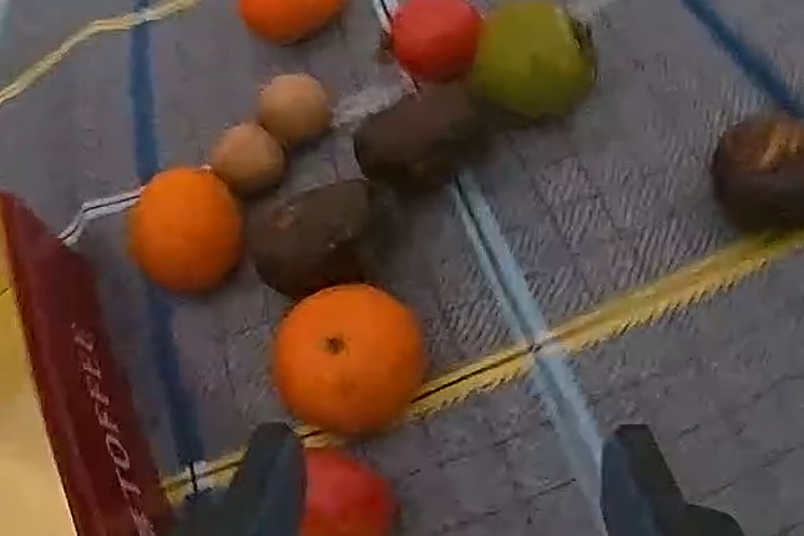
In image coordinates, must the green fruit at (532, 61) move up or down to reach the red tomato at (352, 505)? Down.
To get the red tomato at (352, 505) over to the green fruit at (532, 61), would it have to go right or left in the image? Right.
With fingers that open to 1.6 cm, is the green fruit at (532, 61) too wide for the gripper to close around it? Yes.
